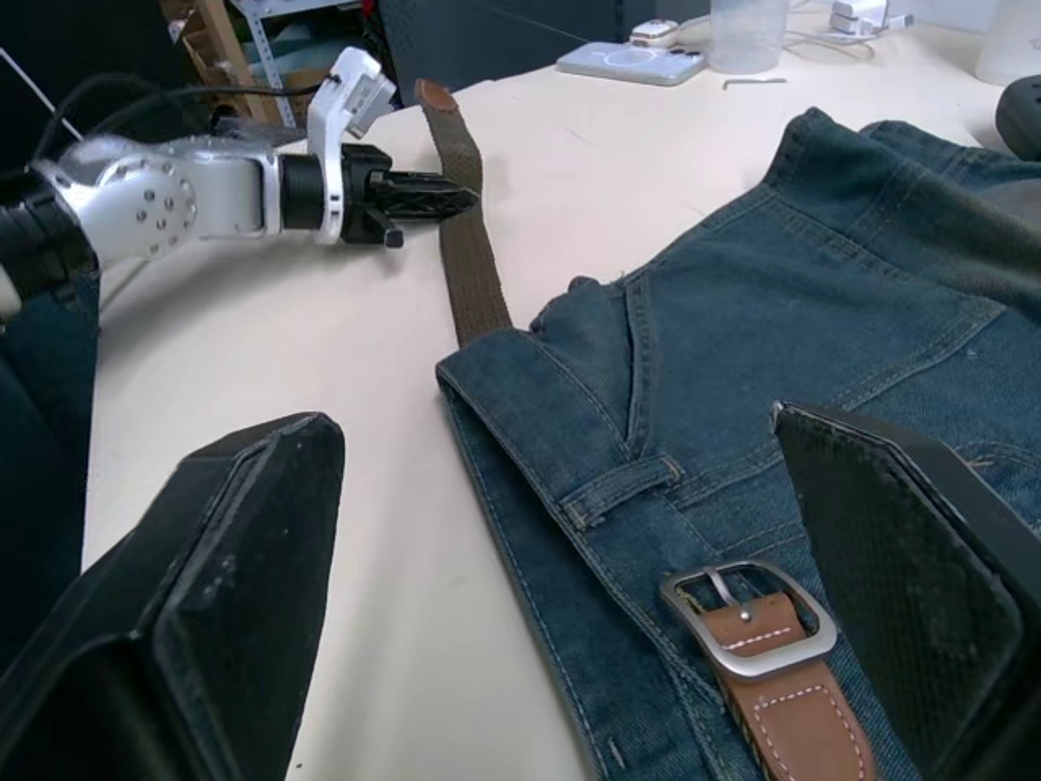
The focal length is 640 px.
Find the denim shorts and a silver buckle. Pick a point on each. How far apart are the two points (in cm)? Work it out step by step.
Denim shorts: pixel (869, 283), depth ≈ 32.1 cm
Silver buckle: pixel (768, 663), depth ≈ 17.8 cm
Offset in the image plane ≈ 16.9 cm
Depth offset = 32.1 - 17.8 = 14.3 cm
Straight-line distance = √(offset in the image plane² + depth offset²) = √(16.9² + 14.3²) = 22.1 cm
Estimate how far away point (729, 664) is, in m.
0.178
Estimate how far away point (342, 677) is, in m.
0.215
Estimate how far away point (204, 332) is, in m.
0.388
